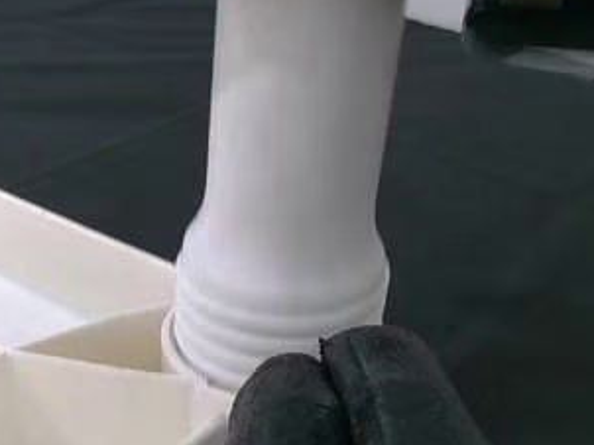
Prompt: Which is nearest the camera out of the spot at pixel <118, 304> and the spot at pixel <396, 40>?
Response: The spot at pixel <396, 40>

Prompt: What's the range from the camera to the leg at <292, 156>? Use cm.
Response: 15.7 cm

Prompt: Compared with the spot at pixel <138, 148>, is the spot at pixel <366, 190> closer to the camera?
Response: Yes

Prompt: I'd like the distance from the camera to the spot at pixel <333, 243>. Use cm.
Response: 16.7 cm

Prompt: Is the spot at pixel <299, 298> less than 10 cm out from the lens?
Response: No

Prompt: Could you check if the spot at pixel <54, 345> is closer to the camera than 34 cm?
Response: Yes

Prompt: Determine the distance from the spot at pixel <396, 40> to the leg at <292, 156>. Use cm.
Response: 2.9 cm

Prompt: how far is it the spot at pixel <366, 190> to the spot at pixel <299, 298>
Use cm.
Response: 2.7 cm

